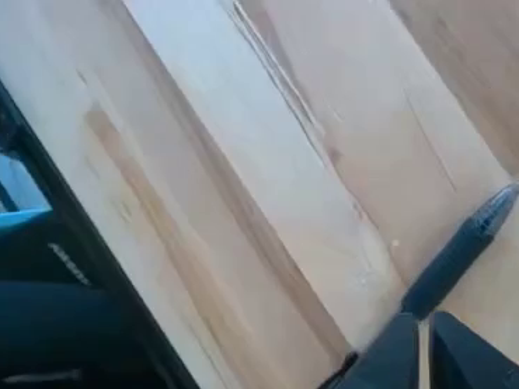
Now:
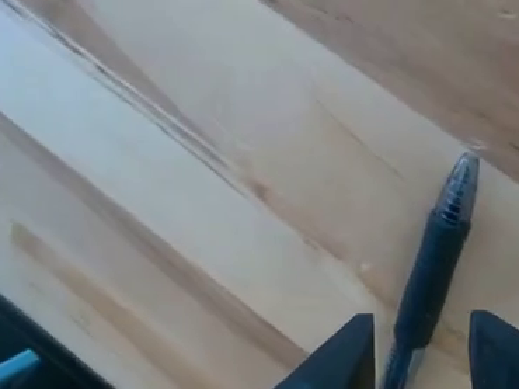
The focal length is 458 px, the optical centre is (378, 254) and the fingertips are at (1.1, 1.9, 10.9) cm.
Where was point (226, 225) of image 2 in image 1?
[292, 171]
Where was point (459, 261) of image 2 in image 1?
[473, 264]
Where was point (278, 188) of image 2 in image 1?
[349, 158]
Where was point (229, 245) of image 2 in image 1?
[287, 187]
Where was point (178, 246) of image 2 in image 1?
[241, 173]
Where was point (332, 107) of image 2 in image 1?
[421, 117]
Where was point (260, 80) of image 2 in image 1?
[371, 74]
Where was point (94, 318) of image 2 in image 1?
[135, 207]
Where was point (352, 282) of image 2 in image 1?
[380, 252]
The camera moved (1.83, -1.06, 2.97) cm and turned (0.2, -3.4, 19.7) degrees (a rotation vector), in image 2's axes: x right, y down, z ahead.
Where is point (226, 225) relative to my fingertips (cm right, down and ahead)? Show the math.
Match in image 1: (292, 171)
Lens distortion: small
Corrected for the turn = (292, 171) rotated by (-0.2, 3.4, -19.7) degrees = (297, 202)
Parallax in x = 297 - 226 = 71 px
Pixels from centre = 297 - 378 = -81 px
Depth = (focal length * move right - pixels from centre * move ahead) / parallax = (458 * 1.83 - (-81) * 2.97) / 71 = (838.14 - (-240.57)) / 71 = 1078.71 / 71 = 15.2 cm
Right of the camera = (x - centre x) * depth / focal length = (226 - 378) * 15.2 / 458 = -5.0 cm
Down from the camera = (y - centre y) * depth / focal length = (225 - 254) * 15.2 / 458 = -1.0 cm
Offset = (right, down, depth) - fingertips = (-5.0, -1.0, 15.2) - (1.1, 1.9, 10.9) = (-6.1, -2.9, 4.3) cm
Between the fingers? no
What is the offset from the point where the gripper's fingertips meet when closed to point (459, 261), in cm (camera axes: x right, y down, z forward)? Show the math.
Match in image 1: (473, 264)
Lens distortion: small
Corrected for the turn = (473, 264) rotated by (-0.2, 3.4, -19.7) degrees = (499, 228)
Parallax in x = 499 - 459 = 40 px
Pixels from centre = 499 - 378 = 121 px
Depth = (focal length * move right - pixels from centre * move ahead) / parallax = (458 * 1.83 - 121 * 2.97) / 40 = (838.14 - 359.37) / 40 = 478.77 / 40 = 12.0 cm
Right of the camera = (x - centre x) * depth / focal length = (459 - 378) * 12.0 / 458 = 2.1 cm
Down from the camera = (y - centre y) * depth / focal length = (261 - 254) * 12.0 / 458 = 0.2 cm
Offset = (right, down, depth) - fingertips = (2.1, 0.2, 12.0) - (1.1, 1.9, 10.9) = (1.0, -1.7, 1.1) cm
Between the fingers? no
